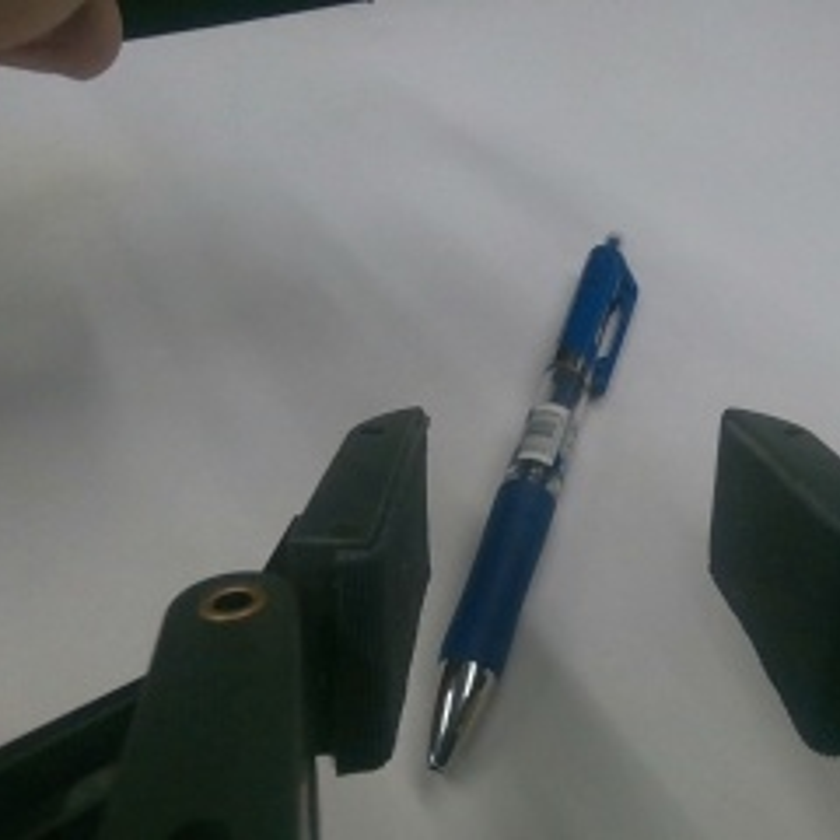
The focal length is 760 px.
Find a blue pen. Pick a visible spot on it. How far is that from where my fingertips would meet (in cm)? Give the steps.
Where the fingertips would meet: at (550, 478), depth: about 11.2 cm
Blue pen: at (530, 484), depth: about 14.7 cm
Forward = object depth - fingertip depth = 14.7 - 11.2 = 3.5 cm
Right of the fingertips: about -0.1 cm
Down from the fingertips: about 0.4 cm
Straight-line distance = sqrt(forward^2 + right^2 + down^2) = sqrt(3.5^2 + (-0.1)^2 + 0.4^2) = 3.5 cm
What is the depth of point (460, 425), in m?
0.171
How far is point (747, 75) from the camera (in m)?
0.304
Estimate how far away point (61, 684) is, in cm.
12.8
